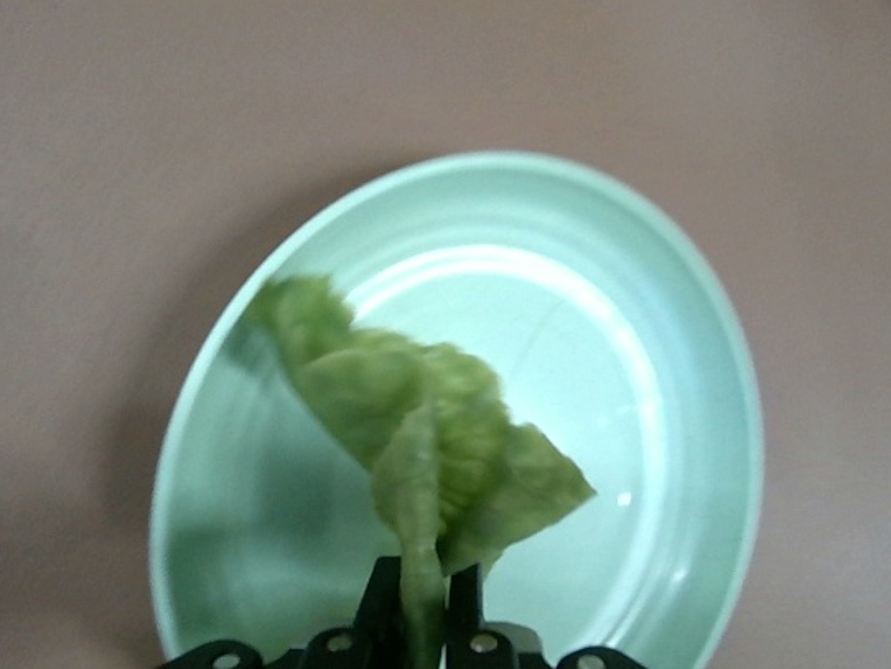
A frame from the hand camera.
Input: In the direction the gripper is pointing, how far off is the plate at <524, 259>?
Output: around 4.0 cm
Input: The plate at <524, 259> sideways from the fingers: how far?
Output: right 2.7 cm
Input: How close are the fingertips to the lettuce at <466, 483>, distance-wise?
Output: around 4.4 cm
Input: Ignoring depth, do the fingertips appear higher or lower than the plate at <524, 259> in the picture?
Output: lower
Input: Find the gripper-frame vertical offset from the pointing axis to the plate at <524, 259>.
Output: up 9.4 cm
